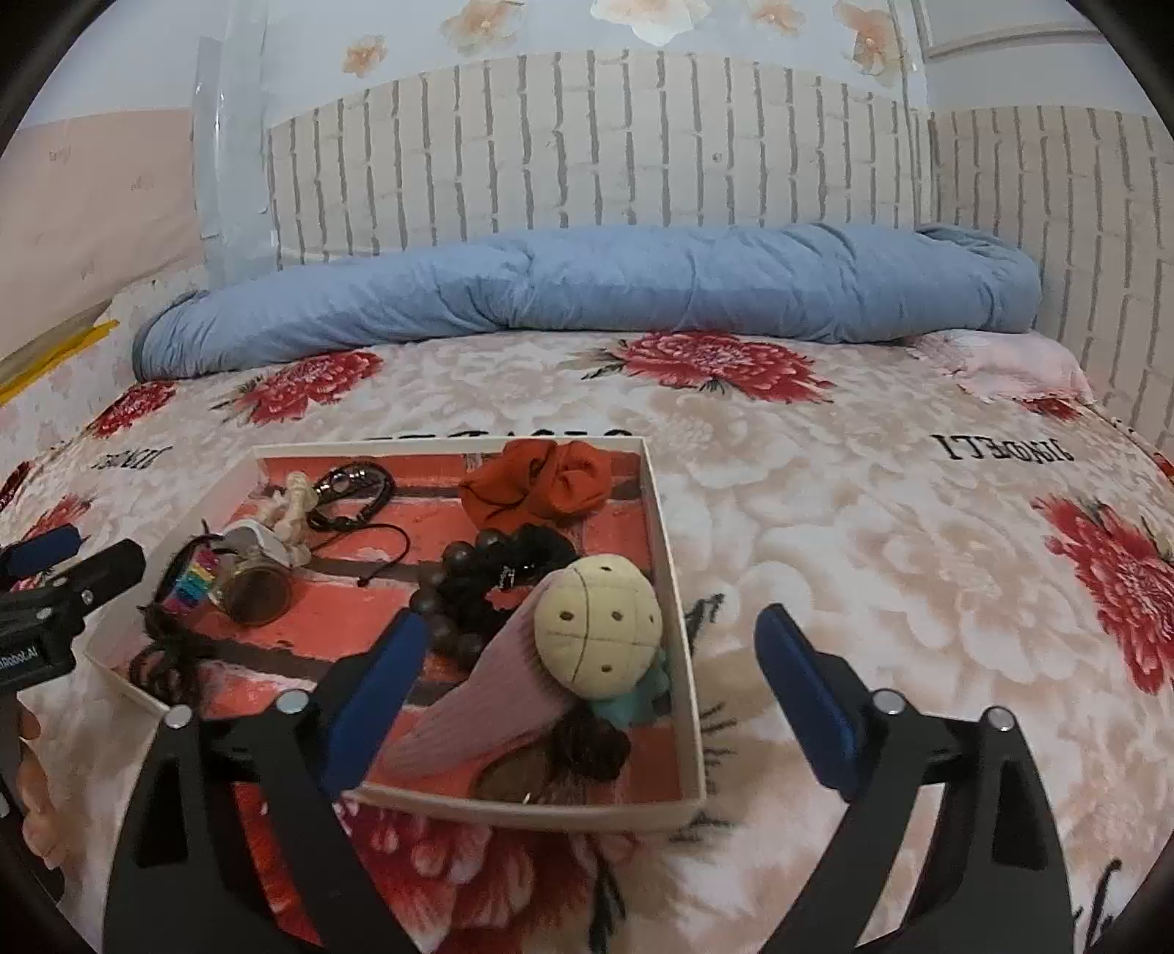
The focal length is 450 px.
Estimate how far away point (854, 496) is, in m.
0.274
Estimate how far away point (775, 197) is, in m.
0.875
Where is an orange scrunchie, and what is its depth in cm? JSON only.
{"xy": [540, 481], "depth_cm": 24.1}
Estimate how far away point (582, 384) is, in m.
0.467
